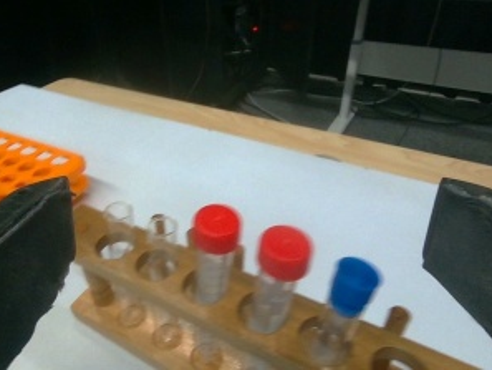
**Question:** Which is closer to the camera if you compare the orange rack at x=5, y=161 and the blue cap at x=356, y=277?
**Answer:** blue cap

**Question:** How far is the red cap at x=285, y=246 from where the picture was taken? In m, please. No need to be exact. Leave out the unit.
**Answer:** 0.14

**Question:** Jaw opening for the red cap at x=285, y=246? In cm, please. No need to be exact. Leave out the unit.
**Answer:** 2

